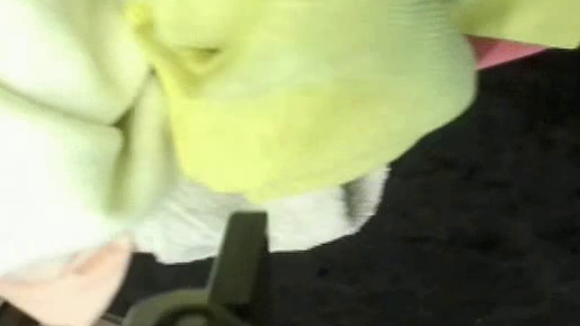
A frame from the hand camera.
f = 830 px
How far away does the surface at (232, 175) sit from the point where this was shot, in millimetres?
Depth: 253 mm.
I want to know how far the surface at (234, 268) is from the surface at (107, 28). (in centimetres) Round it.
Somewhere around 16 cm.
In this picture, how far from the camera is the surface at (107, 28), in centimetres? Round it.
The depth is 28 cm.
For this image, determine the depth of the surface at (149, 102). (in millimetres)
Roughly 294 mm from the viewpoint.
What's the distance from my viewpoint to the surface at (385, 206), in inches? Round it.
The depth is 16 in.
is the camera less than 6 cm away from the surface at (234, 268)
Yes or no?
No.
